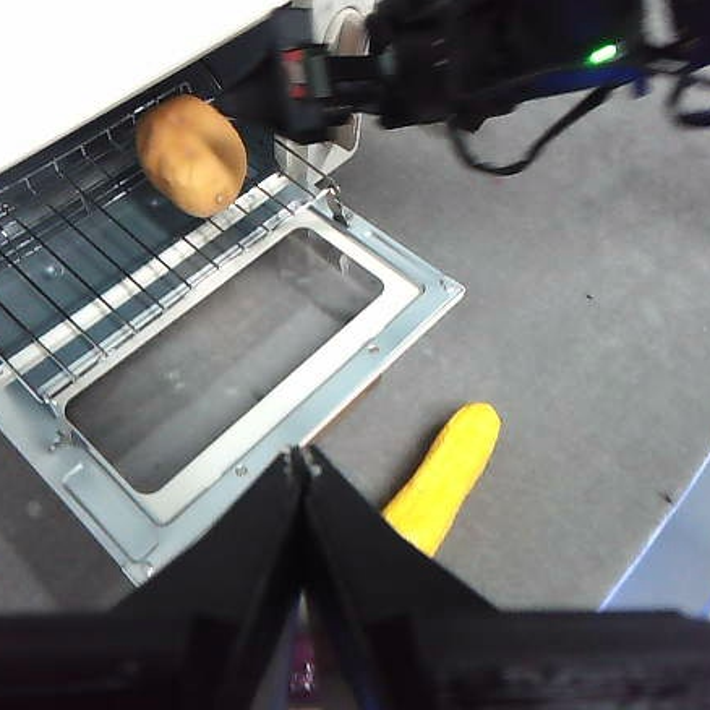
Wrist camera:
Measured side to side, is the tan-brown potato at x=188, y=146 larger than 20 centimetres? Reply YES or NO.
NO
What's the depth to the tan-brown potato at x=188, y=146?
476 millimetres
